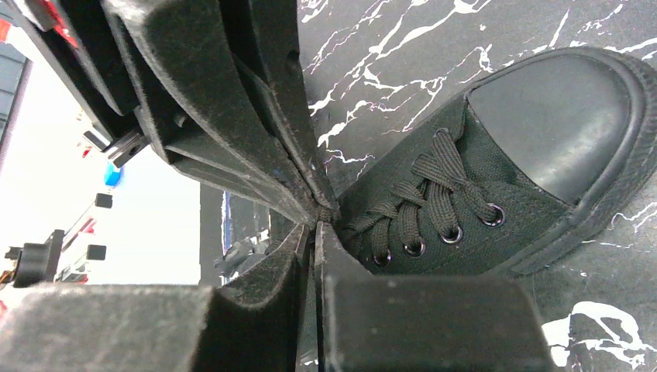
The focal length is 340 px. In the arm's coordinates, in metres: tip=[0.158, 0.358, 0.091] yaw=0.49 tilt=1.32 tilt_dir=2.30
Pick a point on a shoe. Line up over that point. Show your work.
Shoe: at (507, 180)
Where the gripper would land: (402, 250)
Error right in the image ≈ 0.074 m
Error up in the image ≈ 0.011 m
Image right, in the arm's axes = (cos(yaw), sin(yaw)) = (cos(0.49), sin(0.49)) = (0.882, 0.471)
Image up, in the arm's axes = (-sin(yaw), cos(yaw)) = (-0.471, 0.882)
Move = error right * image right + error up * image up = 0.074 * (0.882, 0.471) + 0.011 * (-0.471, 0.882) = (0.060, 0.045) m
Target = tip + move = (0.158, 0.358) + (0.060, 0.045) = (0.218, 0.403) m
Distance to move = sqrt(0.060^2 + 0.045^2) = 0.075 m
Lined up already (within 0.02 m)? 0.075 >= 0.02, so no
